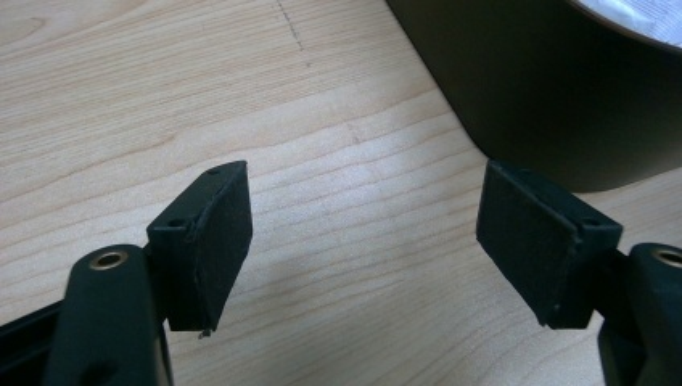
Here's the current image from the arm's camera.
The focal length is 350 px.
the box at (555, 89) observed depth:
9.9 centimetres
sensor-to-point (325, 103) distance:
14.9 centimetres
farther target (point (169, 213), point (460, 237)):
point (460, 237)
point (287, 370) depth (from camera):
10.4 centimetres
